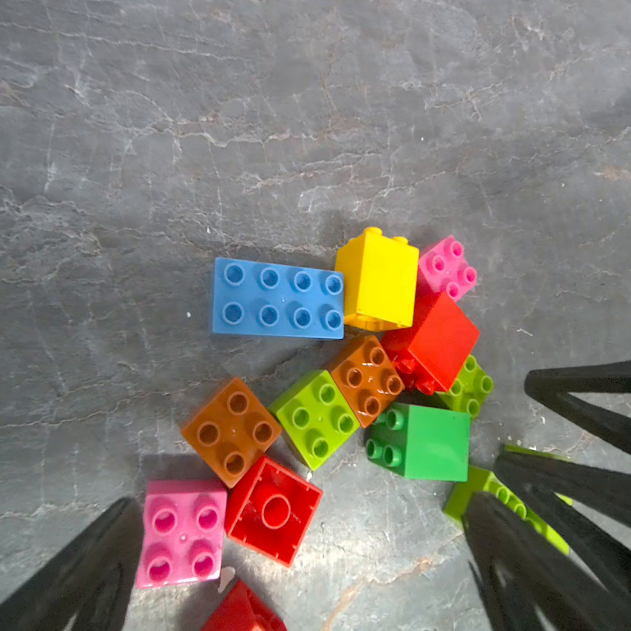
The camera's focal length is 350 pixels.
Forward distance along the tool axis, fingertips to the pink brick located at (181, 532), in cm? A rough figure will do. 3
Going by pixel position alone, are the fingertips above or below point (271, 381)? Below.
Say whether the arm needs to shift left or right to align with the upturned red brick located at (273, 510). left
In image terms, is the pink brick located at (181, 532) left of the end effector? Yep.
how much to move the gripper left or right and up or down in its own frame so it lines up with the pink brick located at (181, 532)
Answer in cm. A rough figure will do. left: 5, then down: 5
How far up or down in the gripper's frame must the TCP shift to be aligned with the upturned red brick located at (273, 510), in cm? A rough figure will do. down: 5
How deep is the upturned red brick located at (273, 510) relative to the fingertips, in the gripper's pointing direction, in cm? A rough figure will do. 4
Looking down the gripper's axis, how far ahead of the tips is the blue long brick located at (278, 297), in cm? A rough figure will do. 9
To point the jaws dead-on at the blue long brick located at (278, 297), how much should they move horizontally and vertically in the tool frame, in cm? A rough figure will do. left: 1, then up: 2
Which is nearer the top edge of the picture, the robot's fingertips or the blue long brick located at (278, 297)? The blue long brick located at (278, 297).
